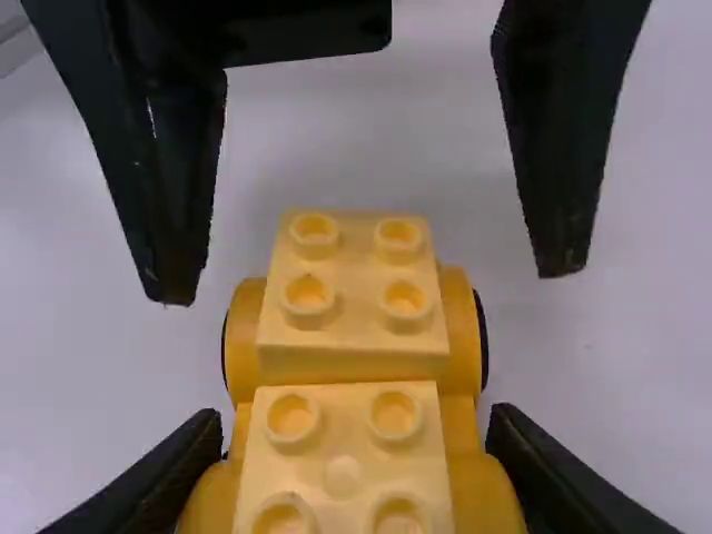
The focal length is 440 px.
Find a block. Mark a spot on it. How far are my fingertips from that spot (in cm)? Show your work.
Where the fingertips would meet: at (360, 432), depth ≈ 9.5 cm
Block: at (345, 458), depth ≈ 6.7 cm
Forward = object depth - fingertip depth = 6.7 - 9.5 = -2.8 cm
Right of the fingertips ≈ -0.3 cm
Down from the fingertips ≈ -0.6 cm
Total distance = sqrt(forward^2 + right^2 + down^2) = sqrt((-2.8)^2 + (-0.3)^2 + (-0.6)^2) = 2.9 cm
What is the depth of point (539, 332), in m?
0.12
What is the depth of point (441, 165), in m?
0.18
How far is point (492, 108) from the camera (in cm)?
20.7
